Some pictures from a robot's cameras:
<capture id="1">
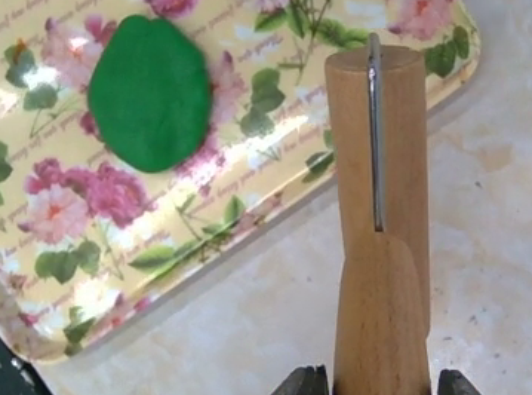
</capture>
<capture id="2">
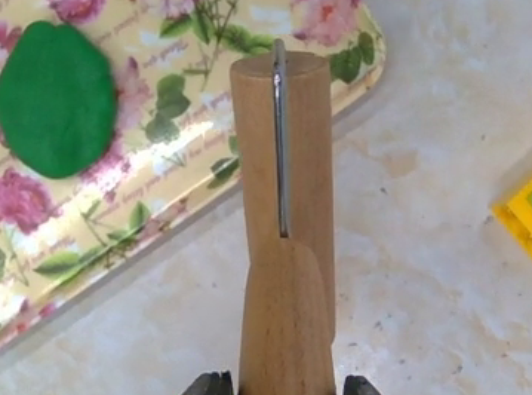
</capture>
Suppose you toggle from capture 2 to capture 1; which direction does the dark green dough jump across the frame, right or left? right
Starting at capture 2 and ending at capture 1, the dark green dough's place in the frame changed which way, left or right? right
